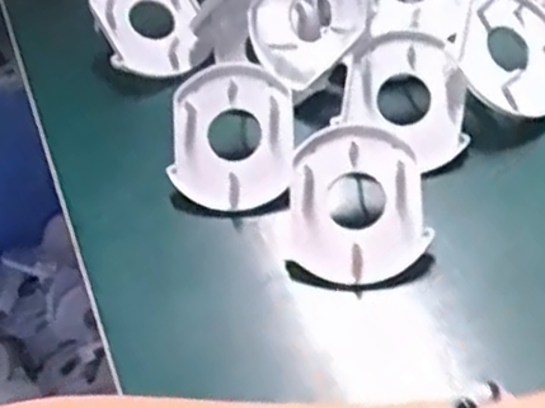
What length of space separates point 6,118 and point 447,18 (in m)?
0.431

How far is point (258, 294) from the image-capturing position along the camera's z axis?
390mm

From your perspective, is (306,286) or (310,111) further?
(310,111)

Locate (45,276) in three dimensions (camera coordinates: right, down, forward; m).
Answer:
(-0.216, 0.069, 0.823)

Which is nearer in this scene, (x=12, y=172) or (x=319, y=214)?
(x=319, y=214)

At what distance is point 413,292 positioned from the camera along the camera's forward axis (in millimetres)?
376

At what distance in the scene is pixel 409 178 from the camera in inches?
14.69

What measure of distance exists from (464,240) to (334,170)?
6.6 cm

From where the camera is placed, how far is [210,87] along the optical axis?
425 mm

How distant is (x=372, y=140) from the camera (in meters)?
0.388

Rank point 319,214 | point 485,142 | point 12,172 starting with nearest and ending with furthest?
point 319,214
point 485,142
point 12,172

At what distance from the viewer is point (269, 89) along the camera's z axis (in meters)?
0.418

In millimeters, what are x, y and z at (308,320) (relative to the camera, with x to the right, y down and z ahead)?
(16, 52, 382)

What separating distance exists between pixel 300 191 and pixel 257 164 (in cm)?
3.5

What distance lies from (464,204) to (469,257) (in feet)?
0.090

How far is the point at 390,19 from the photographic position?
1.460 ft

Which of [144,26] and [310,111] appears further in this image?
[144,26]

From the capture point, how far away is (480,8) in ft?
1.419

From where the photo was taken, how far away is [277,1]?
18.15 inches

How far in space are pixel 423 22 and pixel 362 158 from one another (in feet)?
0.329

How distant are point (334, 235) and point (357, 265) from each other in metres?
0.017

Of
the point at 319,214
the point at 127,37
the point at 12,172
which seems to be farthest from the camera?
the point at 12,172

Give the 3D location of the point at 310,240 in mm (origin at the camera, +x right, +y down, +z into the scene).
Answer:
(17, 16, 386)
